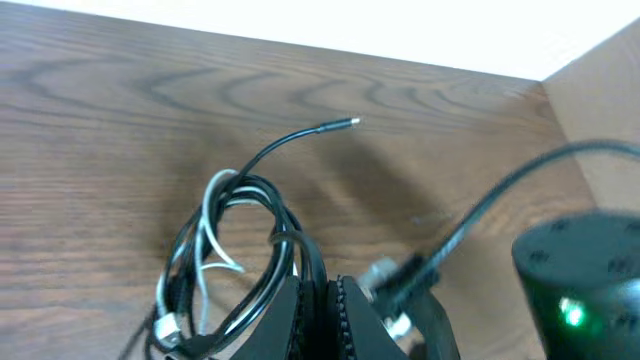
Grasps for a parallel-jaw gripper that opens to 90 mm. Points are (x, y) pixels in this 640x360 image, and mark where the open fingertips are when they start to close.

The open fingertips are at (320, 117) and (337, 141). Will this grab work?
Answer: Yes

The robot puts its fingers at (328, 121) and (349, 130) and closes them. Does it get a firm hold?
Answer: No

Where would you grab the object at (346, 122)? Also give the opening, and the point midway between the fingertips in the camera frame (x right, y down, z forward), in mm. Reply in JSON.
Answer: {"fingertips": [[325, 119], [335, 137]], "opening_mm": 31, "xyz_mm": [11, -75, 476]}

